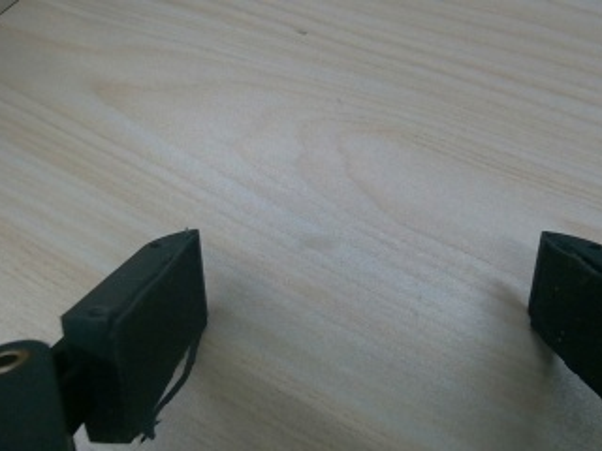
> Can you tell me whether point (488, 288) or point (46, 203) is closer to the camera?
point (488, 288)
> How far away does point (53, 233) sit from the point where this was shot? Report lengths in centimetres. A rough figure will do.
13
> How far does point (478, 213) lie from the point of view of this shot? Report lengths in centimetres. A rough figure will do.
12
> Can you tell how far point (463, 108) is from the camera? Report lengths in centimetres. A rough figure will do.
14
